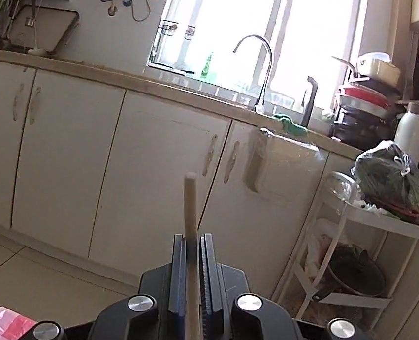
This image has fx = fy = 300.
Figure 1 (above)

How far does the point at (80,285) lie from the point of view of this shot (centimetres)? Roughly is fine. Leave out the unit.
101
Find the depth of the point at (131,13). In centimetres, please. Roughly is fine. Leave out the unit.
141
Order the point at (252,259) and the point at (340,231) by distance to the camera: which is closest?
point at (340,231)
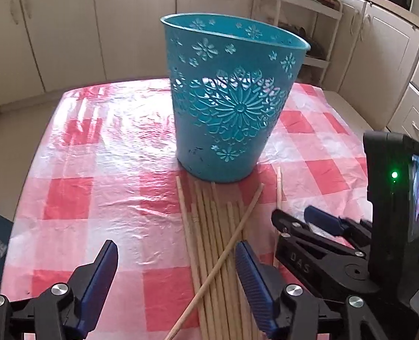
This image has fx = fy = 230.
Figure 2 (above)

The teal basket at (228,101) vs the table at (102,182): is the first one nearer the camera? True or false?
true
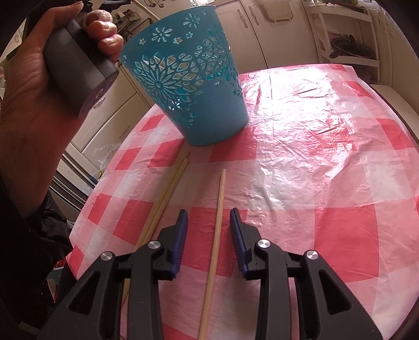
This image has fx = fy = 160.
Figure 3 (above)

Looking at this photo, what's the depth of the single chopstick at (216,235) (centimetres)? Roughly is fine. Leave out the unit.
12
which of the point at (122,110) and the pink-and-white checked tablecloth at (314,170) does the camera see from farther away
point at (122,110)
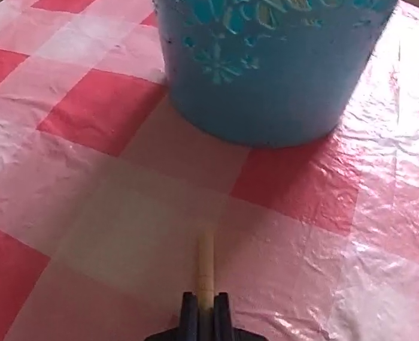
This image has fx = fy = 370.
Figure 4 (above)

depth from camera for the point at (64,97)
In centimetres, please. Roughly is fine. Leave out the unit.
20
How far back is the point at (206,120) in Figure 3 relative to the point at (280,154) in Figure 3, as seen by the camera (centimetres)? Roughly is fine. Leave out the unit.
3
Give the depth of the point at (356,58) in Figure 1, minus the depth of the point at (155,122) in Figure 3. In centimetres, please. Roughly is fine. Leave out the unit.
116
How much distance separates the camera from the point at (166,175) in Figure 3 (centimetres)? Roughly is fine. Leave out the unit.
20
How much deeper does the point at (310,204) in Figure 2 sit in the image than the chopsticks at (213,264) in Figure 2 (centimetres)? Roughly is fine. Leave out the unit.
6
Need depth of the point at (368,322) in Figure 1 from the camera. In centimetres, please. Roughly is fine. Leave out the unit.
93
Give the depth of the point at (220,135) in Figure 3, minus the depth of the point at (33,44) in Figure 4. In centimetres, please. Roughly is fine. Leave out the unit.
-4
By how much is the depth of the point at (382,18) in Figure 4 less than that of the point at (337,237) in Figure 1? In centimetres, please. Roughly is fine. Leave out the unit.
70
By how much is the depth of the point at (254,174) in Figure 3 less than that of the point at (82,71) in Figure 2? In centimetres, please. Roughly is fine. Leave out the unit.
82
